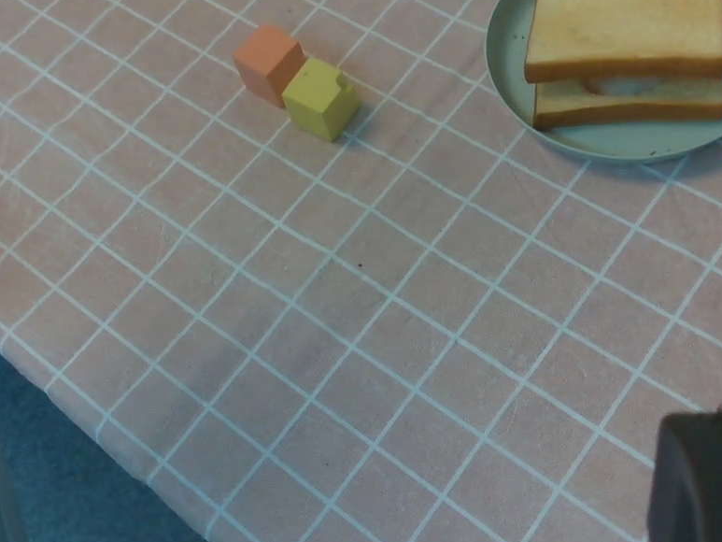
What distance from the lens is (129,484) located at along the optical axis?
1.410 m

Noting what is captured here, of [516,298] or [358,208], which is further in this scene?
[358,208]

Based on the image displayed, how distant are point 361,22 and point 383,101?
0.250ft

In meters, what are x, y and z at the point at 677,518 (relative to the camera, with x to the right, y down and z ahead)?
(0.035, 0.027, 0.092)

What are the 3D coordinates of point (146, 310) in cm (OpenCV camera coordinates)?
(-14.0, 2.6, 55.5)

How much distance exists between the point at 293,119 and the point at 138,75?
0.142 meters

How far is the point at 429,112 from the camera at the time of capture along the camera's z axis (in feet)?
1.924

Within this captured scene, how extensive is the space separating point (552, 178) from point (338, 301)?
15.9 cm

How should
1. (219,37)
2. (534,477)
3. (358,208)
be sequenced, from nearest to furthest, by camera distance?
(534,477) → (358,208) → (219,37)

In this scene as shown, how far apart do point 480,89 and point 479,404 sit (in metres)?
0.227

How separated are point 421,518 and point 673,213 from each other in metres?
0.240

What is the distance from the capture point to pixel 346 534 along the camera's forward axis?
46.7cm

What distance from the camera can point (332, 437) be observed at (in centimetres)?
49.3

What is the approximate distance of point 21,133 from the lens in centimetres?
64.4

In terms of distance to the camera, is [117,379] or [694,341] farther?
[117,379]

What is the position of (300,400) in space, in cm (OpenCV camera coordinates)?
(-3.6, 7.8, 50.7)

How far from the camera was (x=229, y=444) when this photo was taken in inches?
19.81

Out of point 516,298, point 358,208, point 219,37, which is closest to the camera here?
point 516,298

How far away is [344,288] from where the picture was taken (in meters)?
0.536

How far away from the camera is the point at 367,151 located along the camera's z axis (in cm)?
58.0

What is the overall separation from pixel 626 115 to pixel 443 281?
0.533ft

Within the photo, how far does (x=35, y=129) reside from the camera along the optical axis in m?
0.643
